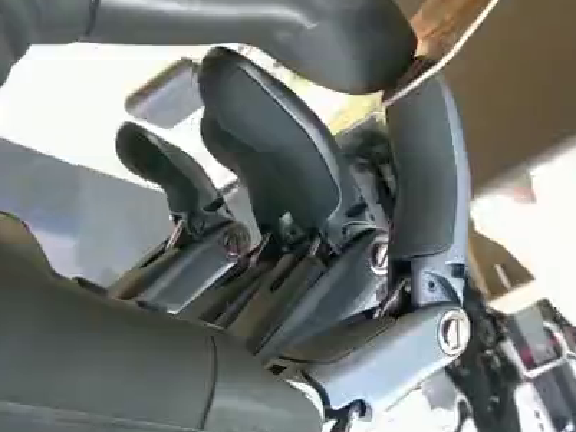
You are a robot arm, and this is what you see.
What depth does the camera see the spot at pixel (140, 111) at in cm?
54.2 centimeters
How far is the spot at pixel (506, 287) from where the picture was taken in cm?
237.2 centimeters
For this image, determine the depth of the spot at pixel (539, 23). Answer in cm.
28.4 centimeters
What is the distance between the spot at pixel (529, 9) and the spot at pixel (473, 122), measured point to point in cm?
6.8 centimeters
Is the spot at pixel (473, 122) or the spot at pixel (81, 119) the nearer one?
the spot at pixel (473, 122)
